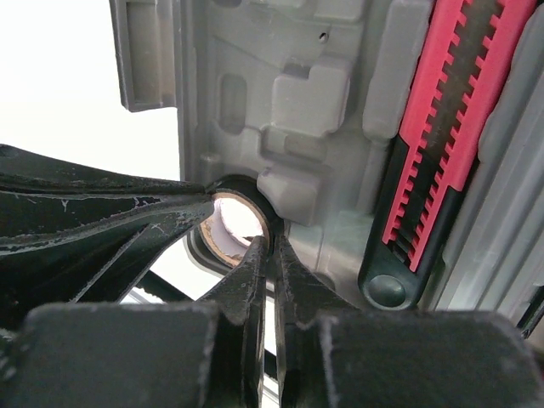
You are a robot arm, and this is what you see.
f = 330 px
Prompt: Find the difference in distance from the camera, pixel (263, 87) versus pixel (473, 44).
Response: approx. 39 millimeters

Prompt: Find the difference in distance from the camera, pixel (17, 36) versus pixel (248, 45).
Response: approx. 80 millimeters

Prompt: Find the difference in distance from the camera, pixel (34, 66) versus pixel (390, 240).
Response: approx. 92 millimeters

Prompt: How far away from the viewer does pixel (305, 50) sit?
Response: approx. 117 millimeters

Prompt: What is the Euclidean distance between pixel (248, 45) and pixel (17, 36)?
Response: approx. 177 millimeters

